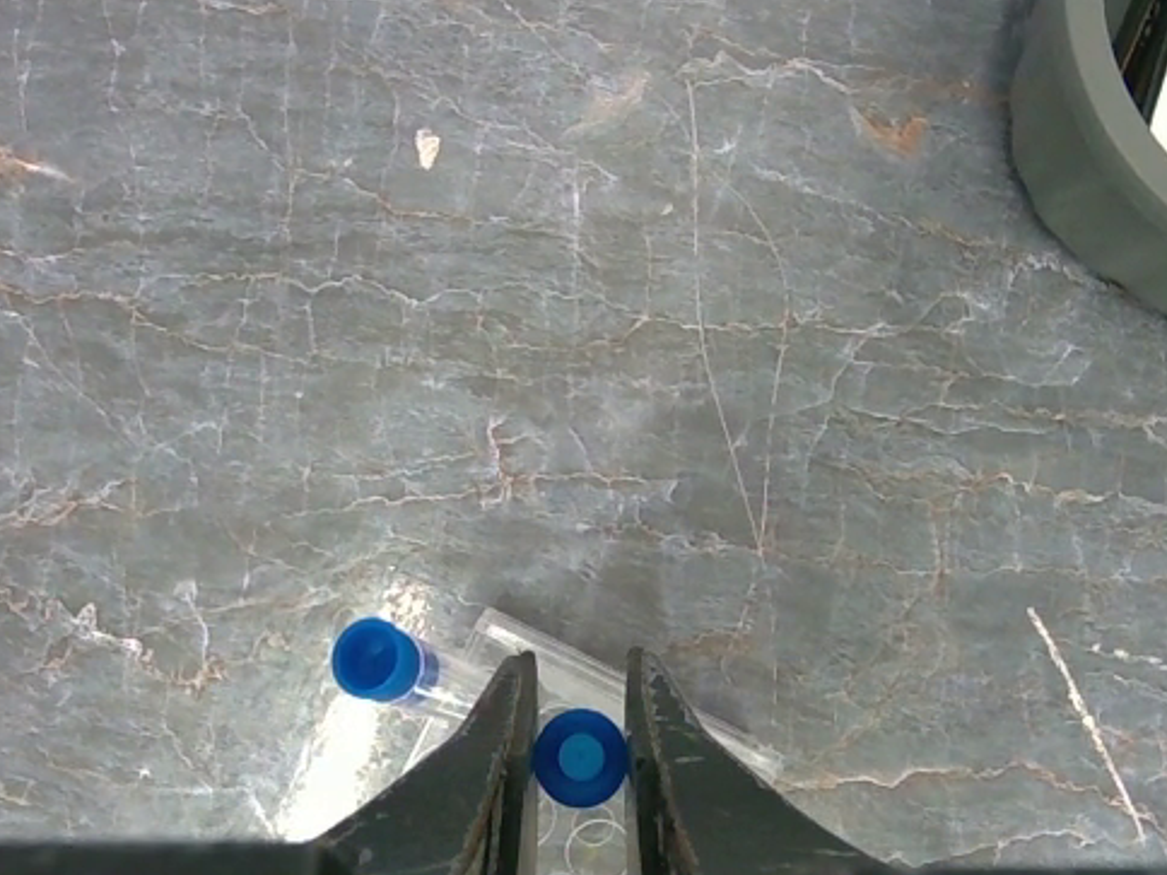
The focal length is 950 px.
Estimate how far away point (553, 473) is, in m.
0.24
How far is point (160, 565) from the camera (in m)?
0.24
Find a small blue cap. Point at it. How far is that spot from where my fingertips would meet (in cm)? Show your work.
Where the fingertips would meet: at (586, 681), depth ≈ 14.9 cm
Small blue cap: at (377, 661), depth ≈ 15.8 cm
Forward = object depth - fingertip depth = 15.8 - 14.9 = 0.9 cm
Right of the fingertips ≈ -3.5 cm
Down from the fingertips ≈ -0.2 cm
Total distance = √(forward² + right² + down²) = √(0.9² + (-3.5)² + (-0.2)²) = 3.6 cm
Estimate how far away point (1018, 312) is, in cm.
25.5
